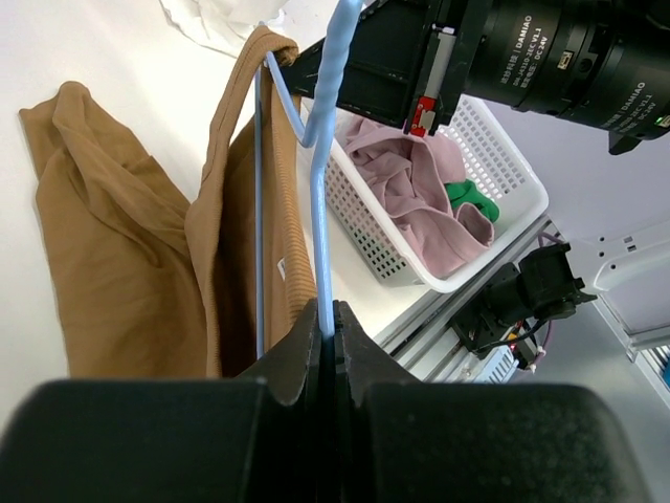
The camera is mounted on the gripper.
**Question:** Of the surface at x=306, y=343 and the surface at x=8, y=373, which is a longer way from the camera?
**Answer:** The surface at x=8, y=373

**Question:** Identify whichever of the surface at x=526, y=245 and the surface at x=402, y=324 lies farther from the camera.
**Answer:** The surface at x=526, y=245

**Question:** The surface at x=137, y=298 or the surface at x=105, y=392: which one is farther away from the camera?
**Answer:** The surface at x=137, y=298

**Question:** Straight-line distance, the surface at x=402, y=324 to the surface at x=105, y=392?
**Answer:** Around 50.7cm

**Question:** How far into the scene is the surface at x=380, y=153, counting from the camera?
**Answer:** Around 47.6cm

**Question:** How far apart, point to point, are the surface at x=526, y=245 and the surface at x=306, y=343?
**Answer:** Around 72.3cm

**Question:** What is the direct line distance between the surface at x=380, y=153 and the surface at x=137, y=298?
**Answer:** Around 30.0cm

